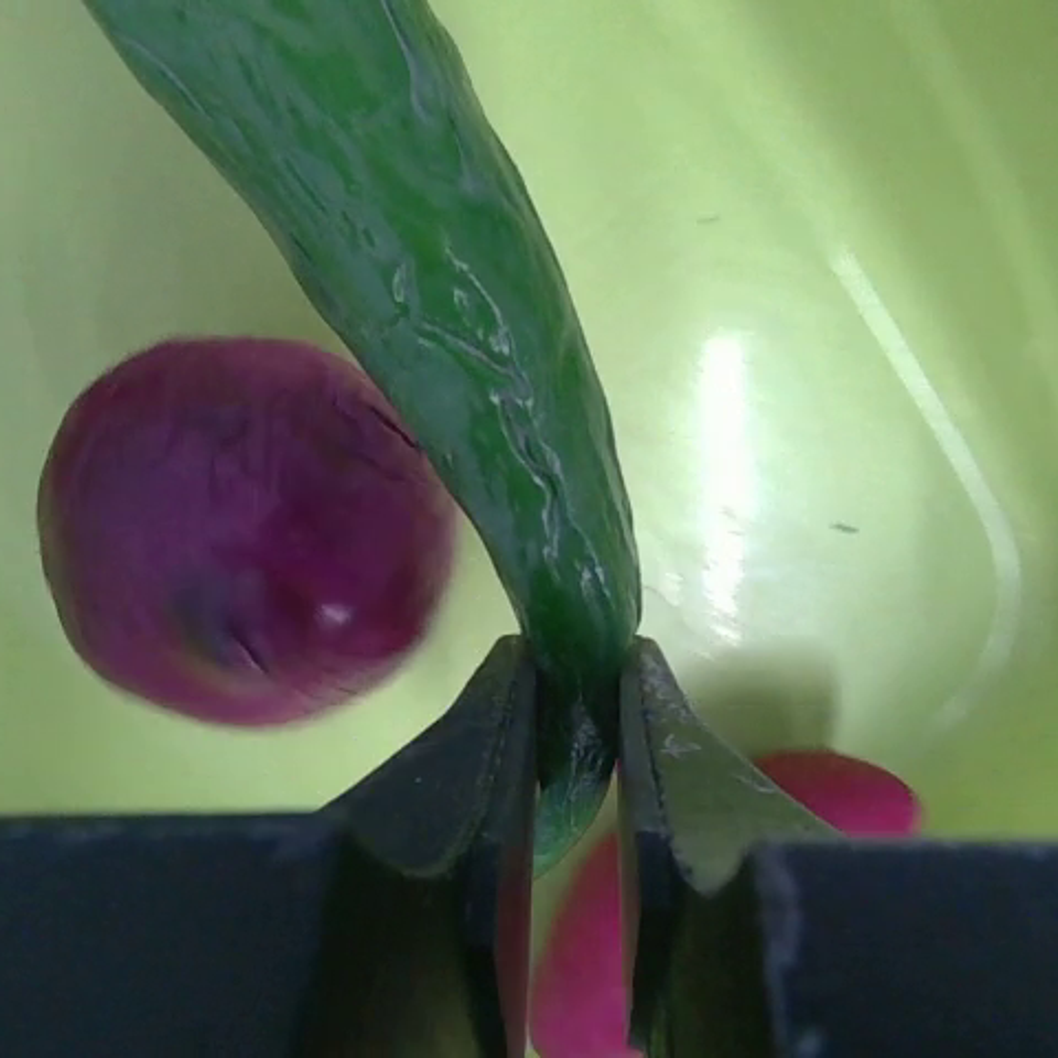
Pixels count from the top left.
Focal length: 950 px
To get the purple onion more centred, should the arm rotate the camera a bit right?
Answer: no
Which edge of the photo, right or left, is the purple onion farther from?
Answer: right
